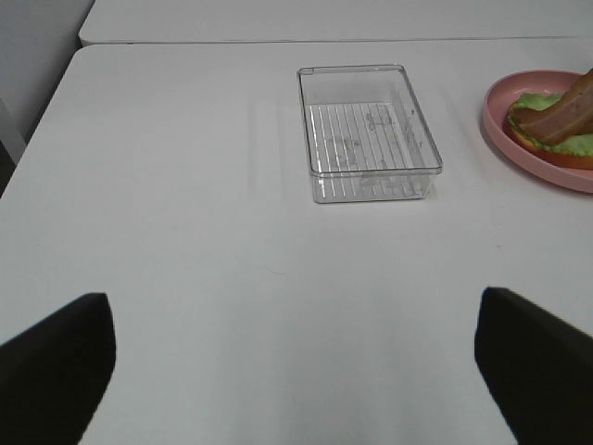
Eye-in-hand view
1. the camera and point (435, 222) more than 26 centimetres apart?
Yep.
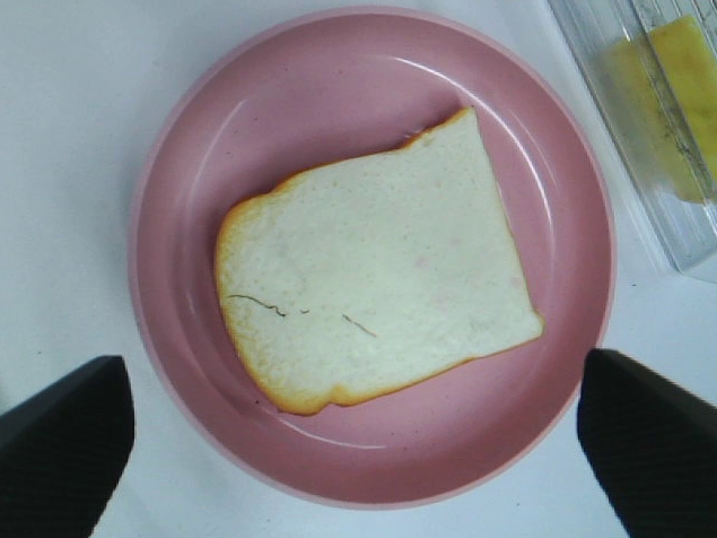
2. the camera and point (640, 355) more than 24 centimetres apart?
Yep.
